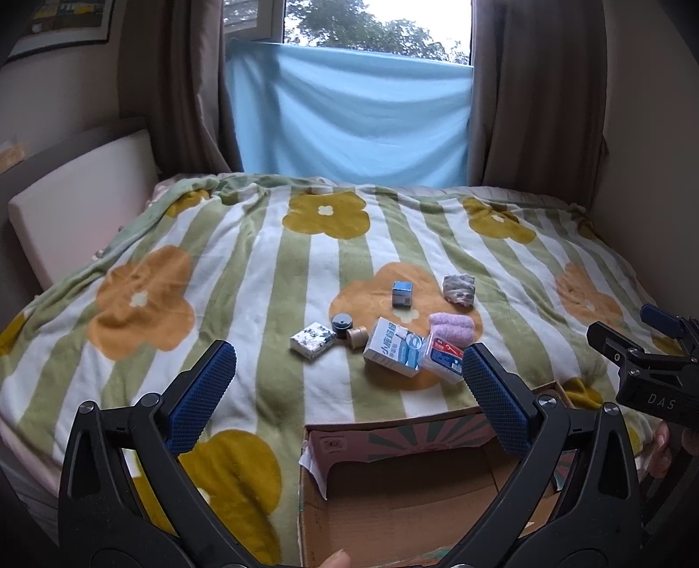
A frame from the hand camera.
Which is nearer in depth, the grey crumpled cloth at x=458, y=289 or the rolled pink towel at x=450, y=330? The rolled pink towel.
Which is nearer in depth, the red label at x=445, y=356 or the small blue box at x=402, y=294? The red label.
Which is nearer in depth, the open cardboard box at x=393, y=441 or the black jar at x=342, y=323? The open cardboard box.
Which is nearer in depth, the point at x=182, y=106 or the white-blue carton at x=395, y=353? The white-blue carton at x=395, y=353.
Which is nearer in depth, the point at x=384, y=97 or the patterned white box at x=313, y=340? The patterned white box at x=313, y=340.
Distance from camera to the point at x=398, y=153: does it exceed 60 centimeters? Yes
